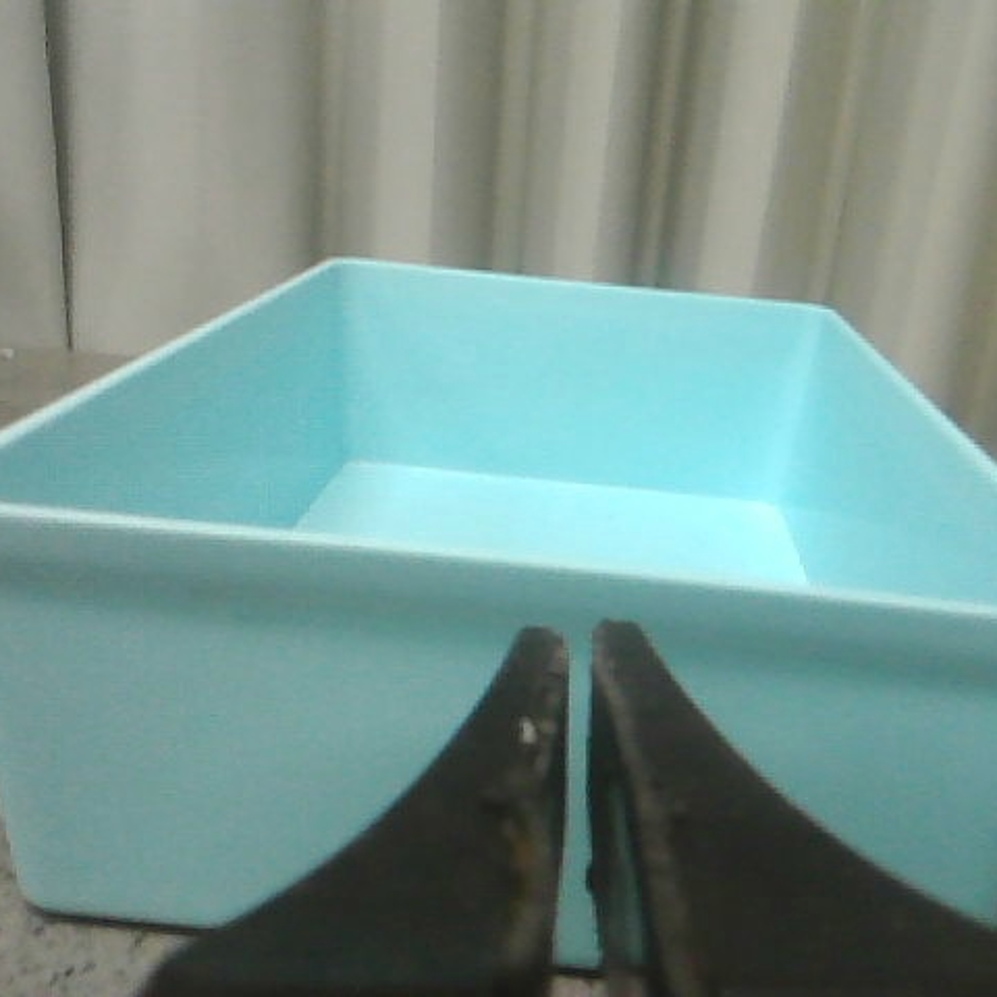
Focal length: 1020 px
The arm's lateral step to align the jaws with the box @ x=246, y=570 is 6.2 centimeters left.
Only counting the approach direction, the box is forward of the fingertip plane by 7.9 centimeters.
